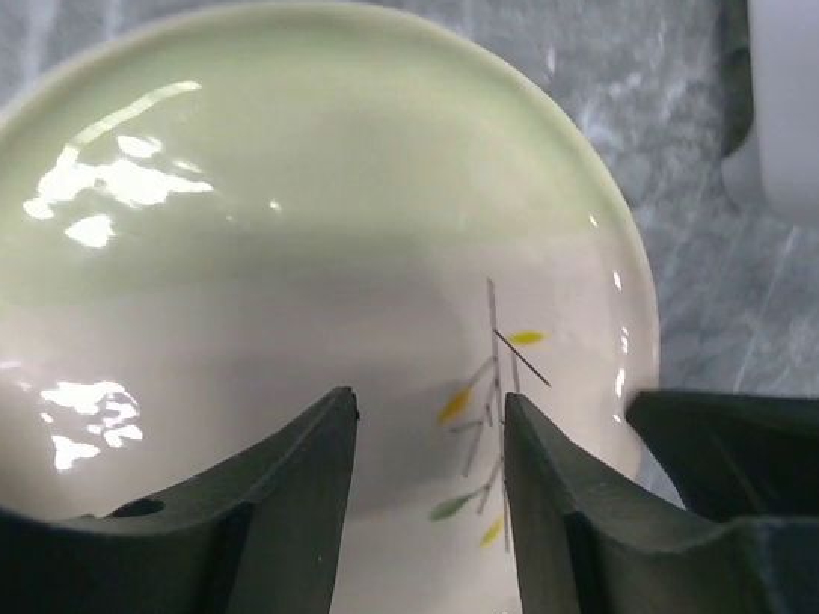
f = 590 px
How far in the gripper's pointing direction does the top white plate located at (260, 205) lie beyond the fingertips? (Unit: millimetres) No need to be exact. 41 mm
Should the hand be moved left or right to match up with the top white plate? left
